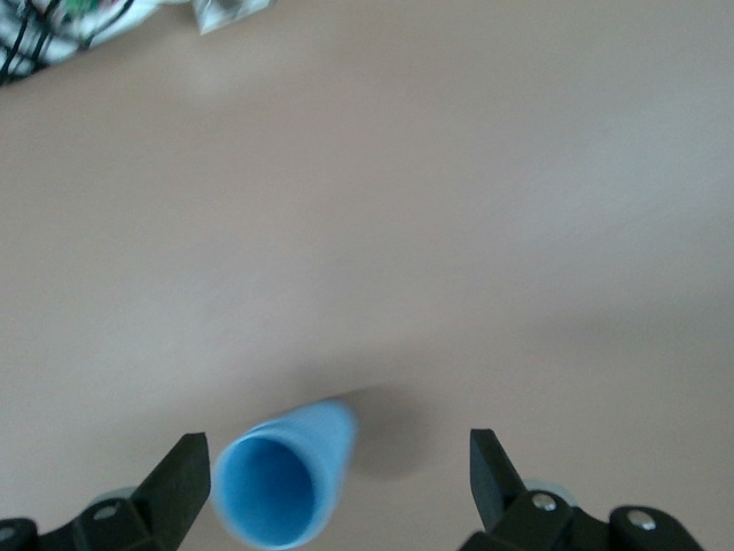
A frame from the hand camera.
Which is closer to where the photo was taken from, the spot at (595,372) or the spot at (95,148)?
The spot at (595,372)
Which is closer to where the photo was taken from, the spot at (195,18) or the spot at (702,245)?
The spot at (702,245)
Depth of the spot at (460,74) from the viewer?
0.407 m
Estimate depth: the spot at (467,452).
0.407 m
